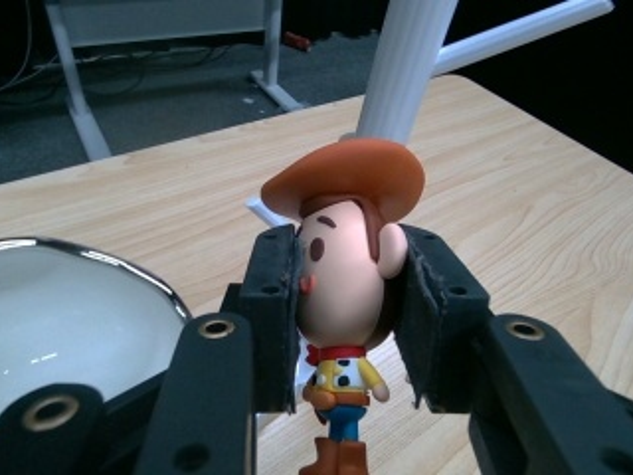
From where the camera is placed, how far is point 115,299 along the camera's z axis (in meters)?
0.198

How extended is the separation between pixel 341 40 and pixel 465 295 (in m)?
2.602

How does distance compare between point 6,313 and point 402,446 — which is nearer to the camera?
point 6,313

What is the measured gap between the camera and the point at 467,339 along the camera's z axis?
0.077 m

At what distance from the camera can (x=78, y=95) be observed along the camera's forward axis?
1.483 m

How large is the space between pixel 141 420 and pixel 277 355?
2.5 centimetres

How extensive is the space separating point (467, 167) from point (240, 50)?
196.2cm

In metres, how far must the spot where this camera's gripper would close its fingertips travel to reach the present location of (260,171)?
0.298

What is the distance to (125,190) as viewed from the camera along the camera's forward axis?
355 mm

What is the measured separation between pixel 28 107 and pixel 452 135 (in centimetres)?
170.9

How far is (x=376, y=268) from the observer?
0.308 ft

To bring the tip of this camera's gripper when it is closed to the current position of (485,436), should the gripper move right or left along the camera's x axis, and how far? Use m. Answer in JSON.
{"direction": "right", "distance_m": 0.022}

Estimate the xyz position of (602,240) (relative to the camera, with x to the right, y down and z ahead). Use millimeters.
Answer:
(260, 3, 396)

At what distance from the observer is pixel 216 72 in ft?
6.382

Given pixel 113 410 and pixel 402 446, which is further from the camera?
pixel 402 446

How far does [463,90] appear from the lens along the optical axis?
0.578 m

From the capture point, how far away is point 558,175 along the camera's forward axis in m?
0.463

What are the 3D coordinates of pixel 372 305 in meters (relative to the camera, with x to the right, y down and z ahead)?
(0.012, 0.015, 0.092)

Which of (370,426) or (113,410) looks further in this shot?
(370,426)

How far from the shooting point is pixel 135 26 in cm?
147.8

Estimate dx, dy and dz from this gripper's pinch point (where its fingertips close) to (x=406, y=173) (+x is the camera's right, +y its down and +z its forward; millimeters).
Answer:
(14, -22, -17)

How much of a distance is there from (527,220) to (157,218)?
0.327 meters

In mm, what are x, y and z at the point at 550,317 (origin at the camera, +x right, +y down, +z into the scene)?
(174, 60, 323)

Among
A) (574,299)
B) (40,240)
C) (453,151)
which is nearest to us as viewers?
(40,240)

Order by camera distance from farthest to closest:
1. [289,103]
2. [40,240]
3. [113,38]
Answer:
[289,103] > [113,38] > [40,240]

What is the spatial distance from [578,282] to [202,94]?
1721 millimetres

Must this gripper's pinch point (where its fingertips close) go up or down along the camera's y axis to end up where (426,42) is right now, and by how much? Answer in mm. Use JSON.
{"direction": "up", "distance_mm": 65}
